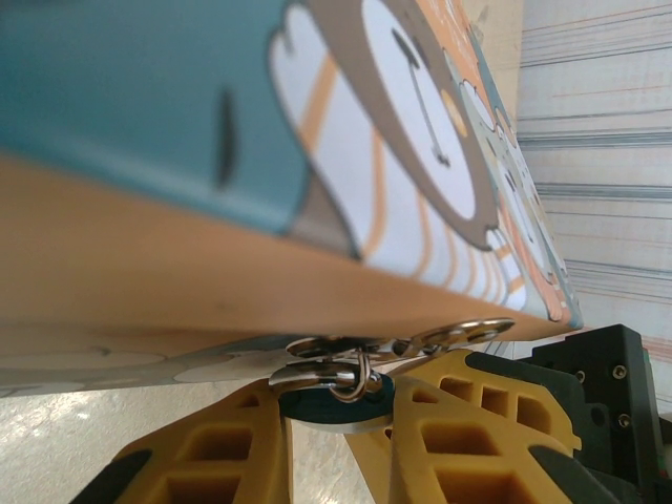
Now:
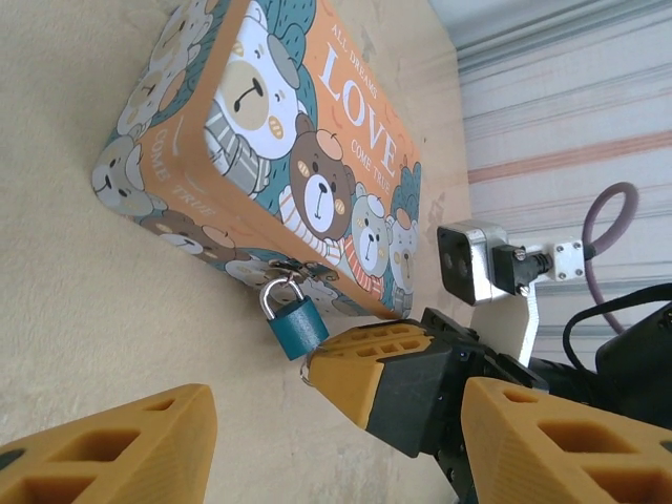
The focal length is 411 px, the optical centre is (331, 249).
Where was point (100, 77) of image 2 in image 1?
out of view
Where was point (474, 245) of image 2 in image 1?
moved
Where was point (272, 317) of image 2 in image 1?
moved
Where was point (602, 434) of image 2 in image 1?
on the gripper
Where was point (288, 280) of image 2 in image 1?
moved
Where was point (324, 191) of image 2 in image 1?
moved
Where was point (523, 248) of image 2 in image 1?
moved
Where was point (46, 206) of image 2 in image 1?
out of view
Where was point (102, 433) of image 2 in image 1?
on the gripper
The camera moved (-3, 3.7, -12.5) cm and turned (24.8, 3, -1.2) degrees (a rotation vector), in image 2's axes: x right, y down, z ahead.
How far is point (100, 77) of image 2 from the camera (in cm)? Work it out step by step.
Match in image 1: out of view, so can't triangulate
Depth ~ 17.7 cm
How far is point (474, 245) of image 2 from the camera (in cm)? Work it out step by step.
Match in image 1: it moved, so can't triangulate
Depth ~ 20.9 cm
